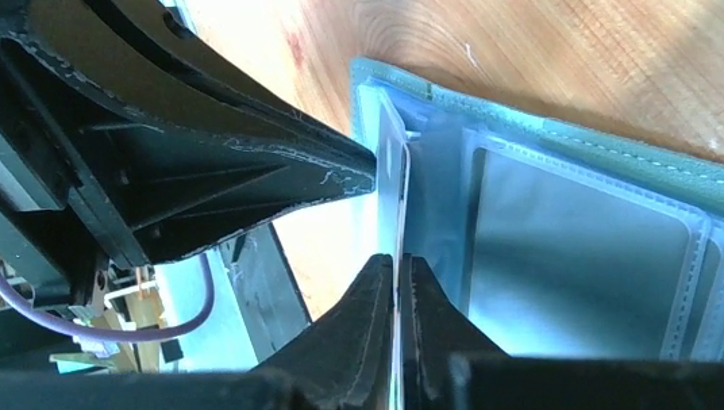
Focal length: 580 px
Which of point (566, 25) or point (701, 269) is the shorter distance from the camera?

point (701, 269)

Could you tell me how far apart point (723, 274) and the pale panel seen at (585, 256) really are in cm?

3.0

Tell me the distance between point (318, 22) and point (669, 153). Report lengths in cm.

16.5

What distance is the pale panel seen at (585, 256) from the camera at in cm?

12.4

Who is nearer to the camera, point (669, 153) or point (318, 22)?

point (669, 153)

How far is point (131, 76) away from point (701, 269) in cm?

12.8

